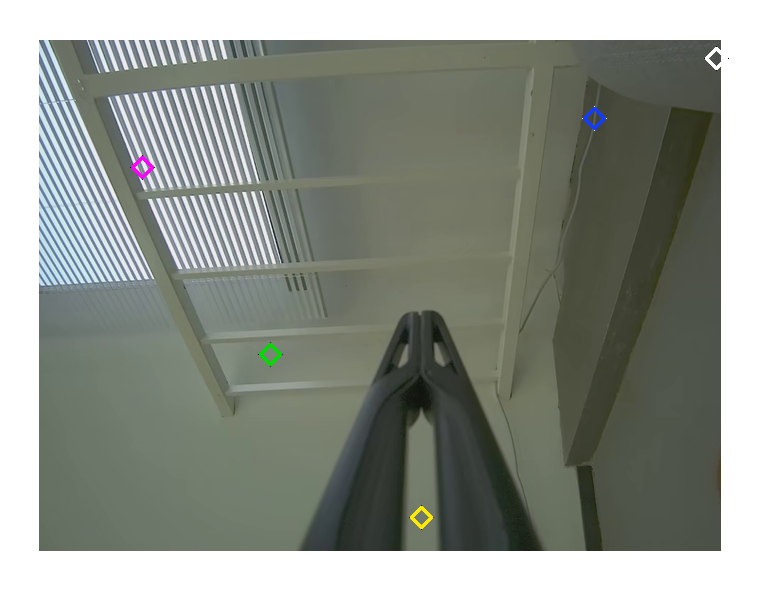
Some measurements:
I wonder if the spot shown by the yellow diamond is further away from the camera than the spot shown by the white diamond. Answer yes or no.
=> Yes.
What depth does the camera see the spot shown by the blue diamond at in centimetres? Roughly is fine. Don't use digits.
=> Sixty-nine centimetres.
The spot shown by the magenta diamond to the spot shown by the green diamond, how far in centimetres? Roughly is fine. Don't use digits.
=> Fifty-eight centimetres.
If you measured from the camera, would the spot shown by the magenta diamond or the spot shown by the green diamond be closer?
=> The spot shown by the magenta diamond.
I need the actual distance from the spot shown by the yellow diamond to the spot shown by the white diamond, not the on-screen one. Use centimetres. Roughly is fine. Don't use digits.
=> One hundred nine centimetres.
